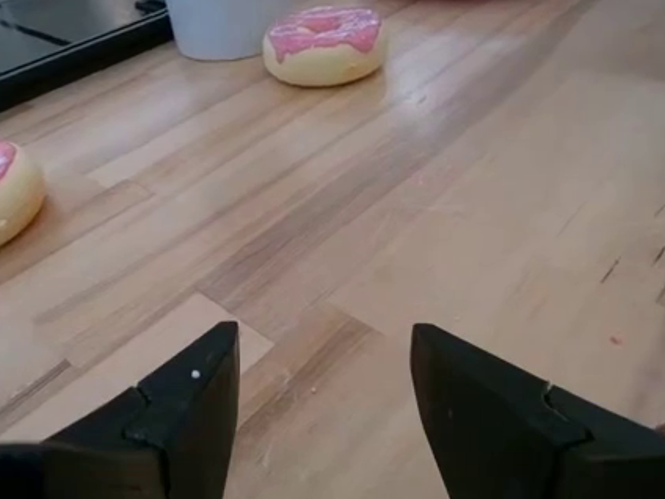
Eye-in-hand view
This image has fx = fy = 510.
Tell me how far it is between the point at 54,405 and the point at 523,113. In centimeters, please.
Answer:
Roughly 26.4 centimetres.
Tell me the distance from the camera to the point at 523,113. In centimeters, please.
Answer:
I'd say 28.7 centimetres.
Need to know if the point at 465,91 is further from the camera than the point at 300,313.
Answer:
Yes
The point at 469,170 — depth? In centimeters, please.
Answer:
24.6 centimetres or so.
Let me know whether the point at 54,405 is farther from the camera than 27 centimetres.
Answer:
No
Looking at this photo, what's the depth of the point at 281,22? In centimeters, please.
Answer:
34.7 centimetres or so.
